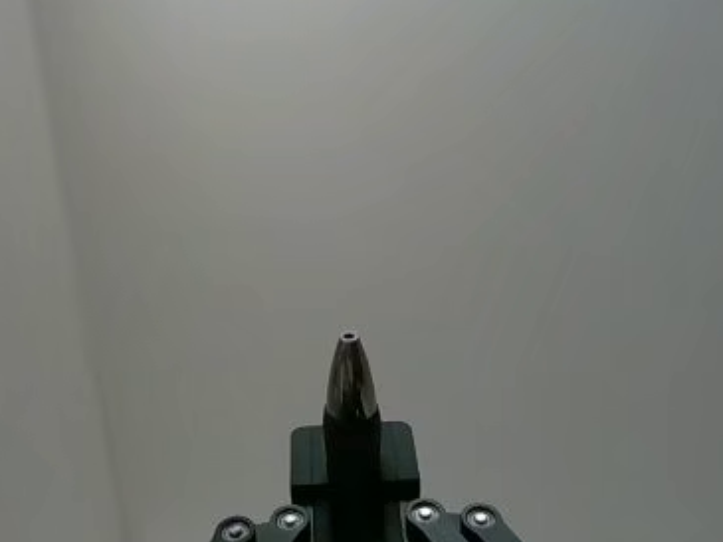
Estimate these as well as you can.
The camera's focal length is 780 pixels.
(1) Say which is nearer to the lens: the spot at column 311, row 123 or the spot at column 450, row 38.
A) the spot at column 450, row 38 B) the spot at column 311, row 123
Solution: A) the spot at column 450, row 38
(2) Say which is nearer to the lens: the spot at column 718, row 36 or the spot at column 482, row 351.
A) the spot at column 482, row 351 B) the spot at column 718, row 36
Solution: B) the spot at column 718, row 36
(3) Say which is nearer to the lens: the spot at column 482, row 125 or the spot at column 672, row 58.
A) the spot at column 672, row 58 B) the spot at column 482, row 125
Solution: A) the spot at column 672, row 58
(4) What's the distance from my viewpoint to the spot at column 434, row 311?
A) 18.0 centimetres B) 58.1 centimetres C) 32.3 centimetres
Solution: B) 58.1 centimetres
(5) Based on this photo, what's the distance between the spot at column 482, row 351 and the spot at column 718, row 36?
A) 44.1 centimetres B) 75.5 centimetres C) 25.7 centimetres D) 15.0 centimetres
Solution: C) 25.7 centimetres
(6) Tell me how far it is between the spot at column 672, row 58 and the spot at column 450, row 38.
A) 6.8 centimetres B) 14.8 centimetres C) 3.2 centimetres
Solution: B) 14.8 centimetres
